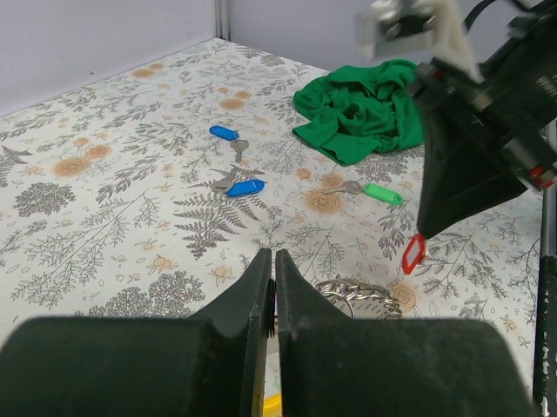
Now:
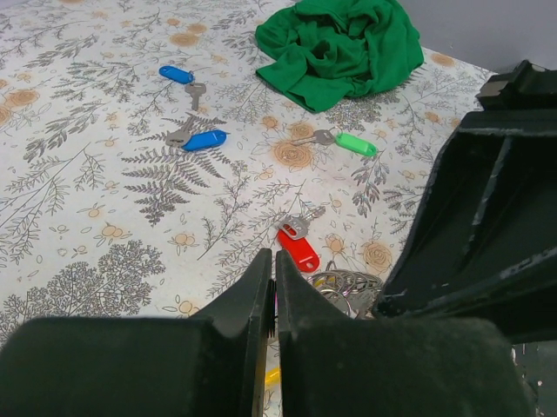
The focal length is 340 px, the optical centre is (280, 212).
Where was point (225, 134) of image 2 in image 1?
[263, 183]
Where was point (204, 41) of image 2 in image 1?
[248, 105]
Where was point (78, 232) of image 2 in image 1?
[134, 262]
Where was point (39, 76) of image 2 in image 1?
[113, 134]
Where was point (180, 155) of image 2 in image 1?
[223, 200]
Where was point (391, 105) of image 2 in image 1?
[417, 159]
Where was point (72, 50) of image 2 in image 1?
[140, 114]
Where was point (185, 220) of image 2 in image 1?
[225, 255]
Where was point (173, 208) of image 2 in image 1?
[215, 245]
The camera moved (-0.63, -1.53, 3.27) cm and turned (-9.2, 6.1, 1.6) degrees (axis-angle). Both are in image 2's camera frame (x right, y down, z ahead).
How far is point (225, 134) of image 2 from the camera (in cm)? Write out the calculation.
Same point in image 1: (263, 183)
Lens distortion: small
With the camera's turn undone = (263, 183) rotated by (9.2, -6.1, -1.6) degrees = (224, 127)
Parallax in y = 127 - 134 = -7 px, too small to triangulate
Depth ≈ 36.4 cm
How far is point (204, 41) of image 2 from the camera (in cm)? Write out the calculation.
Same point in image 1: (248, 105)
Lens distortion: small
With the camera's turn undone = (248, 105) rotated by (9.2, -6.1, -1.6) degrees = (203, 40)
Parallax in x = 203 - 204 = -1 px, too small to triangulate
Depth ≈ 48.3 cm
